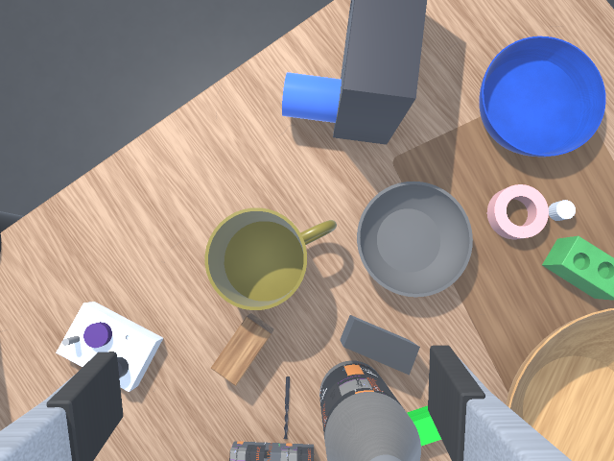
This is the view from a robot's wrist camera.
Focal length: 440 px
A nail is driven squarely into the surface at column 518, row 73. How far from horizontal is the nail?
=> 90 deg
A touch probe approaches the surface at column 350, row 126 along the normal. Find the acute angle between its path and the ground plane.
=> 0 deg
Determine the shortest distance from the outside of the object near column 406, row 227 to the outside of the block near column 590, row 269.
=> 8.9 centimetres
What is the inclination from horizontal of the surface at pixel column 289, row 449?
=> 88 deg
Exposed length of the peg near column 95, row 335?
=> 1.0 centimetres
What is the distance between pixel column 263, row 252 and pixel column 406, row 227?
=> 15.5 centimetres
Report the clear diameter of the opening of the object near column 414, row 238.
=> 11.0 centimetres
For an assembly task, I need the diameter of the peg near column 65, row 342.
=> 0.7 centimetres
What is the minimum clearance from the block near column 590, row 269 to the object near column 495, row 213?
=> 2.6 centimetres
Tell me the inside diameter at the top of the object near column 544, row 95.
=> 12.6 centimetres
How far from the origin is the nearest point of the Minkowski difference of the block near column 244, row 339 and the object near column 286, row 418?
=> 3.8 centimetres
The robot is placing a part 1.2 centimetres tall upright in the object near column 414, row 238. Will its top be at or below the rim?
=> Yes
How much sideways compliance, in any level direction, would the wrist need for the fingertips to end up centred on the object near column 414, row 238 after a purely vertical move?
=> 13.6 centimetres
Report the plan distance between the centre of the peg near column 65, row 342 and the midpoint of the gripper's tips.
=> 22.3 centimetres
